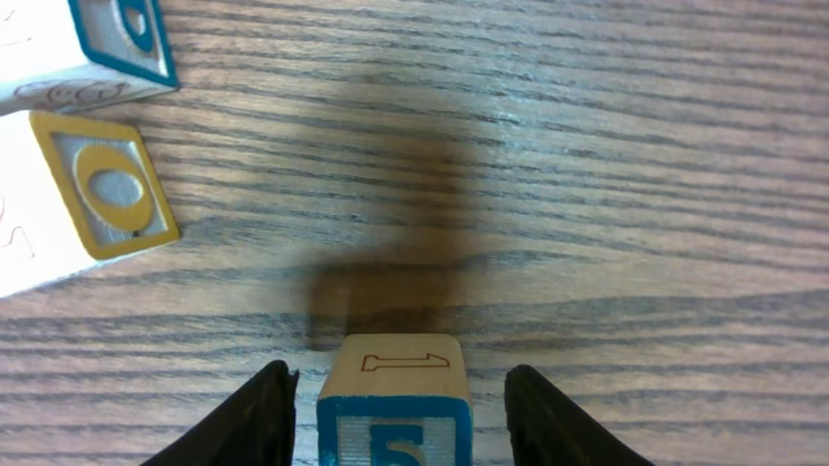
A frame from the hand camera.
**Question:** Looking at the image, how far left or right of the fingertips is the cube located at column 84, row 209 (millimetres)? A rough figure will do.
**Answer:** 63 mm left

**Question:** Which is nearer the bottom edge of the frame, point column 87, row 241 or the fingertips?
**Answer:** the fingertips

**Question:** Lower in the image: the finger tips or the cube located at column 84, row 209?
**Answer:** the finger tips

